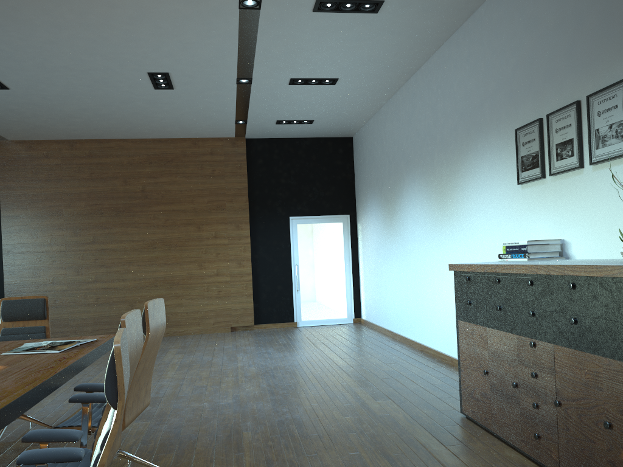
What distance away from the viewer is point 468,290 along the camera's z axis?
162 inches

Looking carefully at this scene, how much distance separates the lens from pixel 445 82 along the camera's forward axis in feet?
20.2

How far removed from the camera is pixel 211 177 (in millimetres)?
10229

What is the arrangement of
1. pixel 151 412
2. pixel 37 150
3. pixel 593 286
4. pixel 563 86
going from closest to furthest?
pixel 593 286 → pixel 563 86 → pixel 151 412 → pixel 37 150

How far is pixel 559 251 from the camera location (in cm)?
411

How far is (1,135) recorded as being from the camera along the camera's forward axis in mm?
9362

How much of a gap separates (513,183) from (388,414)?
2.31 meters

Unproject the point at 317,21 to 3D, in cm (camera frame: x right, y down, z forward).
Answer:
(6, -239, 543)

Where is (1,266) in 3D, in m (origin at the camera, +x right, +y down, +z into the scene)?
(-5.61, 0.15, 9.76)

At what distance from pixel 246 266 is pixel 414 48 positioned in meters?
5.39

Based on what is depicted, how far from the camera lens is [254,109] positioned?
8.45m

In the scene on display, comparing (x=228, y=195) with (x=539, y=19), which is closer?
(x=539, y=19)

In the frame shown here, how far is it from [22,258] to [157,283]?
2.40m

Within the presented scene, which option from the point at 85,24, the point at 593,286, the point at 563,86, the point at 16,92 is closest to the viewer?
the point at 593,286

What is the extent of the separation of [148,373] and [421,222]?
4.60 meters

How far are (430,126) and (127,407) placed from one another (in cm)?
504

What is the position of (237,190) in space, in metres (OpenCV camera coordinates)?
(-1.41, -1.30, 10.30)

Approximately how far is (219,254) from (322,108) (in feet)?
11.3

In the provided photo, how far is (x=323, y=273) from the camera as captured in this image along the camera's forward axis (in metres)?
10.7

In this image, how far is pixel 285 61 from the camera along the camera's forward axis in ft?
21.2

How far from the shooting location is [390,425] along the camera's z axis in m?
4.21

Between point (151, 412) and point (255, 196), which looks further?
point (255, 196)
